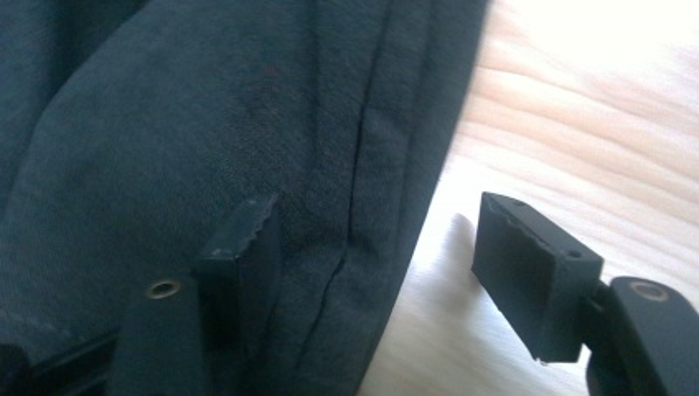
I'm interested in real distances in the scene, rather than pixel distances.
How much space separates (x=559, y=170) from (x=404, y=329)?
3.24 inches

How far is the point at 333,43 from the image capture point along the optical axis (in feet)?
0.447

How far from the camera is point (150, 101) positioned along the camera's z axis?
133 mm

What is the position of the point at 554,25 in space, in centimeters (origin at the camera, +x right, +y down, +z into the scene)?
(8.2, -6.8, 14.2)

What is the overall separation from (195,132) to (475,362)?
13.0 cm

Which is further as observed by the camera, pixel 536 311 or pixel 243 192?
pixel 243 192

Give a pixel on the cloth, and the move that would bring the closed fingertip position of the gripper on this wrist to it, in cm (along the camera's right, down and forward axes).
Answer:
(246, 165), offset (-4.3, -1.7, 0.9)

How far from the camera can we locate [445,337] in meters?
0.131

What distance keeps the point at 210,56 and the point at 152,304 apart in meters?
0.110

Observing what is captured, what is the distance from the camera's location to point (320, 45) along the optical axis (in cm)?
13.7

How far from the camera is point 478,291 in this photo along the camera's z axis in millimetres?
131

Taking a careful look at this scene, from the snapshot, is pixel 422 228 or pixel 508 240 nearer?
pixel 508 240

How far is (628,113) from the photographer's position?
5.25 inches

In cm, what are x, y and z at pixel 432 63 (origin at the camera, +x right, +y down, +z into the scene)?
(3.1, -4.9, 13.2)

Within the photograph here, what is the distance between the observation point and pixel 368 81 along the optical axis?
0.129m

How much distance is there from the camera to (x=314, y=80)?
132mm

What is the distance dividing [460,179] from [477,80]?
0.038 m
